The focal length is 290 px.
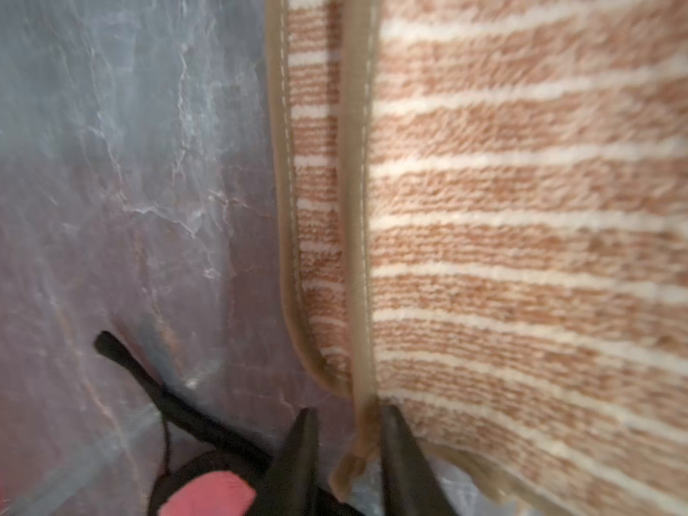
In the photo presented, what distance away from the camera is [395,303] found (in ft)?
0.298

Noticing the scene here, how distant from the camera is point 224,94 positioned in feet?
0.340

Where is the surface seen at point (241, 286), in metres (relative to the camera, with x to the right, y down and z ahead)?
(-0.044, 0.011, 0.126)

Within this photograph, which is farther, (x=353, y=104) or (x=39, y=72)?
(x=39, y=72)

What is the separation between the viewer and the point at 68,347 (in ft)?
0.670

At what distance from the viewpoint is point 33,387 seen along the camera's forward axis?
25.0cm

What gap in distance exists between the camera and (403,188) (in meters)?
0.079

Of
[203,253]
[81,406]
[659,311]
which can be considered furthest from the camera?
[81,406]

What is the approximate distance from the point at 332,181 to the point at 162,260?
0.323 feet

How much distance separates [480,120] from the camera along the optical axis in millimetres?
68

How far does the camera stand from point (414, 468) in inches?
2.64

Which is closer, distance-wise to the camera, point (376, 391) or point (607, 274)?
point (607, 274)

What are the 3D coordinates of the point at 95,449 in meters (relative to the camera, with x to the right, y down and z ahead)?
(-0.199, 0.143, 0.236)

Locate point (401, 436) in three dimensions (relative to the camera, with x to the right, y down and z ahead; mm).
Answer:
(15, 45, 77)

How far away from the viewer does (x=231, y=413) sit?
153 mm

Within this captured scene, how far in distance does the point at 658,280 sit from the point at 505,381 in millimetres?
42

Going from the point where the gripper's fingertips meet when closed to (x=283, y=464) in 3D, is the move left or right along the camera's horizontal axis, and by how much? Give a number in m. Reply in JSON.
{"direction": "left", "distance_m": 0.016}

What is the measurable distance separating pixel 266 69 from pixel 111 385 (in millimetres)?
215

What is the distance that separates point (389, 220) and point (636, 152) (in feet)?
0.177

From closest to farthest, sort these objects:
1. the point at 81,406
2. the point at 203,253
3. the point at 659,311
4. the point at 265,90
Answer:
the point at 659,311 → the point at 265,90 → the point at 203,253 → the point at 81,406

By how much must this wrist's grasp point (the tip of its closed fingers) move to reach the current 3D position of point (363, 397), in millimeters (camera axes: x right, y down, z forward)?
(5, -5, 3)

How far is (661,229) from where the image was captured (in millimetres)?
58

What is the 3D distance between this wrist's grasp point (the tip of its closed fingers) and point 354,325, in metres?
0.029

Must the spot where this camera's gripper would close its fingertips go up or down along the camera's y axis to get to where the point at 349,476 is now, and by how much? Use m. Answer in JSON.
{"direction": "down", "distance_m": 0.032}

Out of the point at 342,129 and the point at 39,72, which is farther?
the point at 39,72

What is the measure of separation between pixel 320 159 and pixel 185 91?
0.061 metres

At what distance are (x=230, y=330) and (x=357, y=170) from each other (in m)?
0.095
